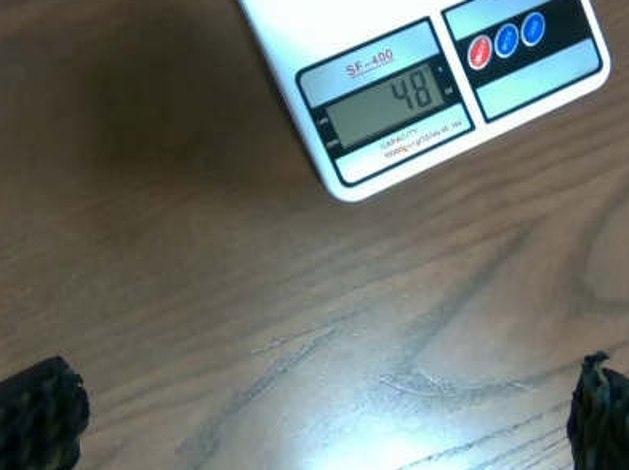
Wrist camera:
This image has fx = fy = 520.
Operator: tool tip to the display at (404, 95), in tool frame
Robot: The fingertips need to go 1.3 inches to the right, 0.7 inches up and 6.3 inches forward.
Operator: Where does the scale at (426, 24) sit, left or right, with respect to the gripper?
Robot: Should be right.
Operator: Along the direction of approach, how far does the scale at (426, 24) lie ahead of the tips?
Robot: Approximately 6.9 inches.
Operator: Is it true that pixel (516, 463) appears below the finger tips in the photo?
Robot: Yes.
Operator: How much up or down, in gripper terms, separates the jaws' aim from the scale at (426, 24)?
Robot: That's 1.8 inches up, gripper frame.
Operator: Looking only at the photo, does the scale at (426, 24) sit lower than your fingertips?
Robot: No.
